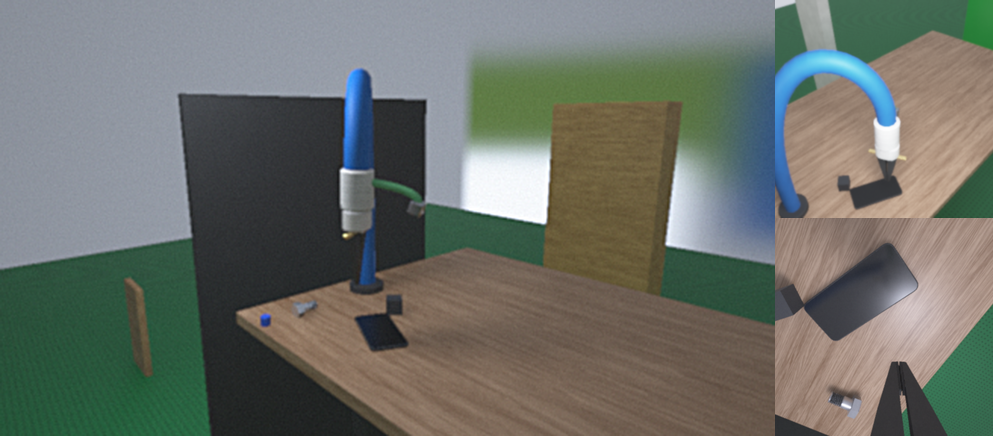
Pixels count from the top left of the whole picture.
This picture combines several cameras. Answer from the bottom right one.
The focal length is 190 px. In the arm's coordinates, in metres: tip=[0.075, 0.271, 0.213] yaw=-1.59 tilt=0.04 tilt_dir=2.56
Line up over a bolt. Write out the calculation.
Bolt: pixel (846, 403)
Spot straight below the gripper: (894, 312)
Gap right in the picture ≈ -0.077 m
Gap up in the picture ≈ -0.163 m
Picture right, in the arm's axes = (cos(yaw), sin(yaw)) = (cos(-1.59), sin(-1.59)) = (-0.019, -1.000)
Picture up, in the arm's axes = (-sin(yaw), cos(yaw)) = (1.000, -0.019)
Move = gap right × picture right + gap up × picture up = -0.077 × (-0.019, -1.000) + (-0.163) × (1.000, -0.019) = (-0.162, 0.080) m
New position = tip + move = (0.075, 0.271) + (-0.162, 0.080) = (-0.087, 0.351) m
Length of the move = √((-0.162)² + 0.080²) = 0.181 m
Lined up already (within 0.02 m)? 0.181 ≥ 0.02, so no
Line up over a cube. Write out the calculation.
Cube: pixel (781, 303)
Spot straight below the gripper: (894, 312)
Gap right in the picture ≈ -0.151 m
Gap up in the picture ≈ 0.025 m
Picture right, in the arm's axes = (cos(yaw), sin(yaw)) = (cos(-1.59), sin(-1.59)) = (-0.019, -1.000)
Picture up, in the arm's axes = (-sin(yaw), cos(yaw)) = (1.000, -0.019)
Move = gap right × picture right + gap up × picture up = -0.151 × (-0.019, -1.000) + 0.025 × (1.000, -0.019) = (0.028, 0.151) m
New position = tip + move = (0.075, 0.271) + (0.028, 0.151) = (0.103, 0.422) m
Length of the move = √(0.028² + 0.151²) = 0.154 m
Lined up already (within 0.02 m)? 0.154 ≥ 0.02, so no
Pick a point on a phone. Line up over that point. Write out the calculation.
Phone: pixel (862, 293)
Spot straight below the gripper: (894, 312)
Gap right in the picture ≈ -0.047 m
Gap up in the picture ≈ 0.032 m
Picture right, in the arm's axes = (cos(yaw), sin(yaw)) = (cos(-1.59), sin(-1.59)) = (-0.019, -1.000)
Picture up, in the arm's axes = (-sin(yaw), cos(yaw)) = (1.000, -0.019)
Move = gap right × picture right + gap up × picture up = -0.047 × (-0.019, -1.000) + 0.032 × (1.000, -0.019) = (0.033, 0.046) m
New position = tip + move = (0.075, 0.271) + (0.033, 0.046) = (0.108, 0.317) m
Length of the move = √(0.033² + 0.046²) = 0.057 m
Lined up already (within 0.02 m)? 0.057 ≥ 0.02, so no
